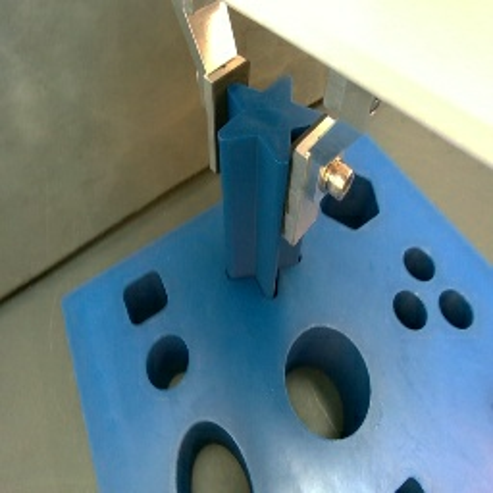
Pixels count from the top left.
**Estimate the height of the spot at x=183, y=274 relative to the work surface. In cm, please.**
Approx. 5.1 centimeters

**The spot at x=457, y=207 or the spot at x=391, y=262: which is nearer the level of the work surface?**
The spot at x=457, y=207

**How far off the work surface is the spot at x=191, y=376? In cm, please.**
Approx. 5.0 centimeters

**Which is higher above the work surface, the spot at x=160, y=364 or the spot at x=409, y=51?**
The spot at x=409, y=51

